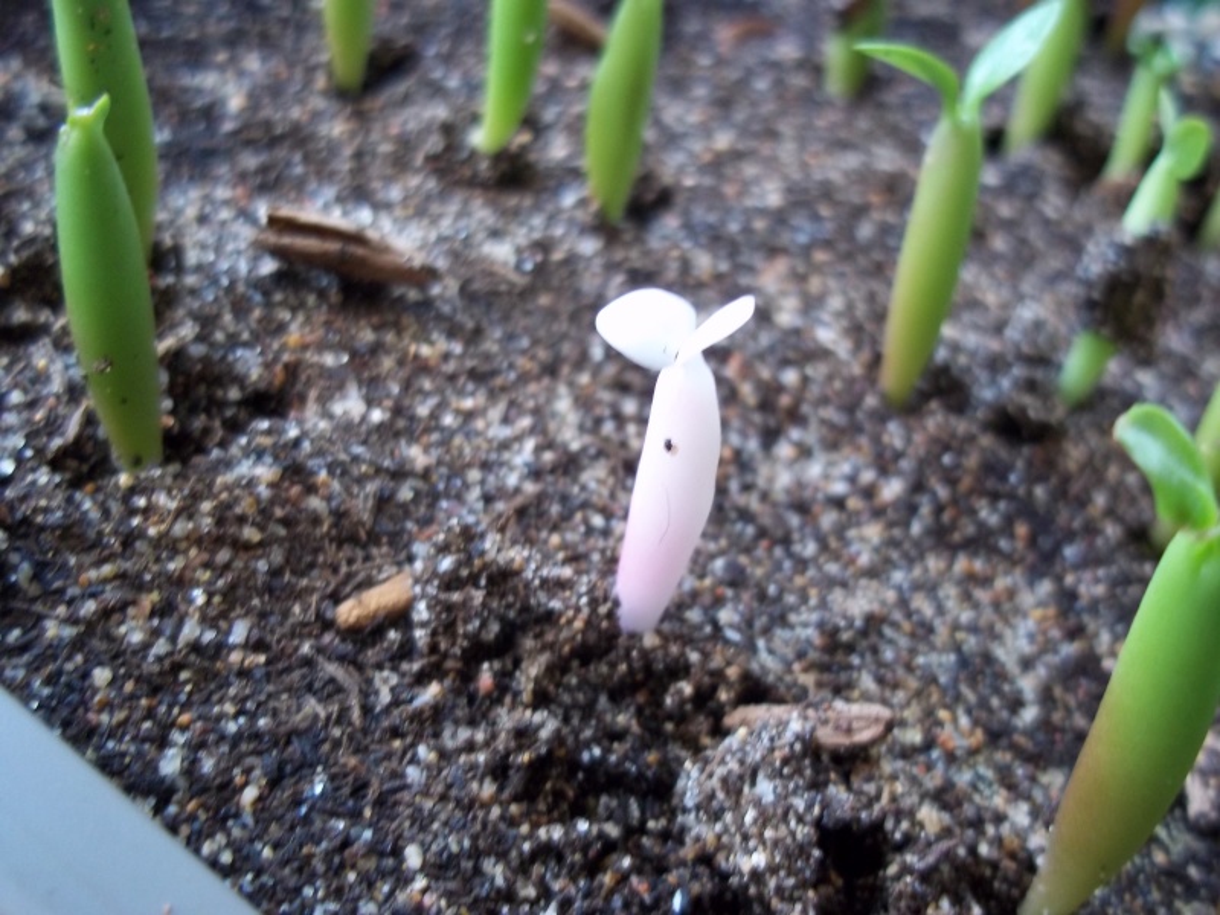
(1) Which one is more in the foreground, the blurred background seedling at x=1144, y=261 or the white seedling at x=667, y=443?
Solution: The white seedling is closest.
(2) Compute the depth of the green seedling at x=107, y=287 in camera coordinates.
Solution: Depth: 11 centimeters.
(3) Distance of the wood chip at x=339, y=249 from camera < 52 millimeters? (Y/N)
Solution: N.
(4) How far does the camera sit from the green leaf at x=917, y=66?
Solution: The green leaf at x=917, y=66 sits about 12 centimeters away.
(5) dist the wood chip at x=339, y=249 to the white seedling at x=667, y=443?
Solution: About 4 centimeters apart.
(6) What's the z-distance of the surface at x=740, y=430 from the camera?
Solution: I'd say 13 centimeters.
